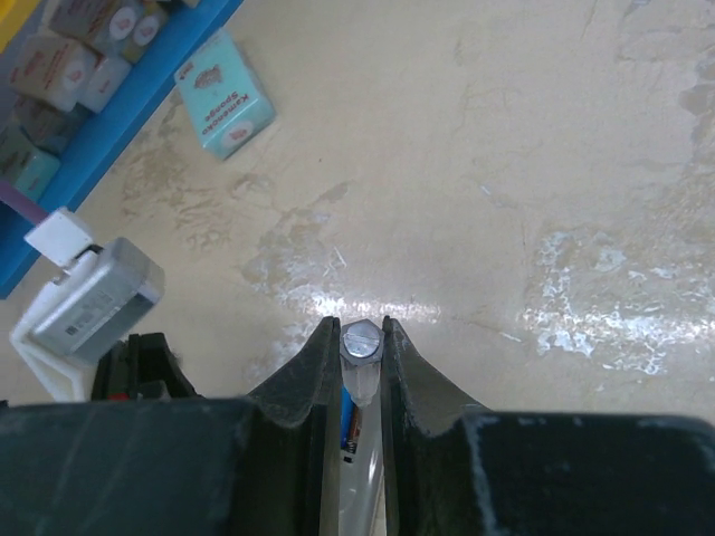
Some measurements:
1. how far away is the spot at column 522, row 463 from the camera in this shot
~0.031 m
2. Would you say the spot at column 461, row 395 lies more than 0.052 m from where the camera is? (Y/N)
Y
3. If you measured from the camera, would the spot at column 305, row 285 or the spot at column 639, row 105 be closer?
The spot at column 639, row 105
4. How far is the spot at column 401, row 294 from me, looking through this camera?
~0.303 m
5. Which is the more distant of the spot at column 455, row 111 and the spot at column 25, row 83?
The spot at column 25, row 83
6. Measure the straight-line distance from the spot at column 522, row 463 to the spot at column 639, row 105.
~0.305 m
